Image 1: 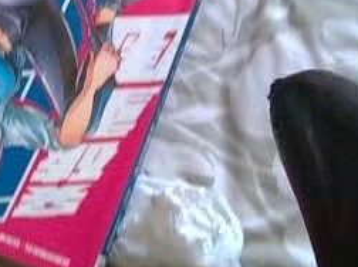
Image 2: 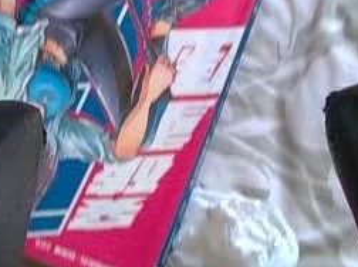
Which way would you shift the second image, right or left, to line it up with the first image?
left
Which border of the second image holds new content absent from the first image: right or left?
left
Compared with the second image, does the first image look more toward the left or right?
right
